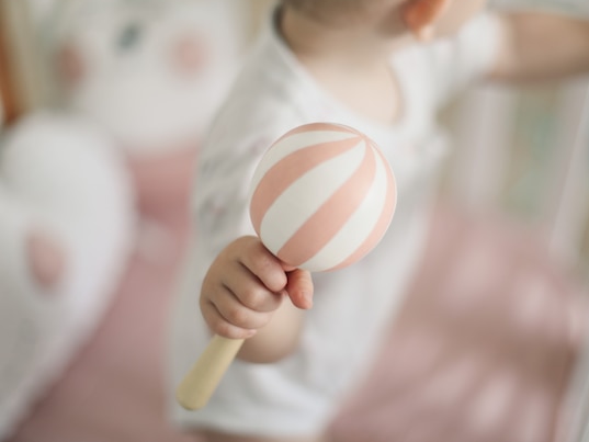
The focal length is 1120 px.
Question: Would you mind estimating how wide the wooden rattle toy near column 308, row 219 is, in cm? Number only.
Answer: 6

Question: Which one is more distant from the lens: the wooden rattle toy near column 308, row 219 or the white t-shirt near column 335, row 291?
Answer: white t-shirt

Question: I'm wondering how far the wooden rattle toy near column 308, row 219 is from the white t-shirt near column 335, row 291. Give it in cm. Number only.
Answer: 27

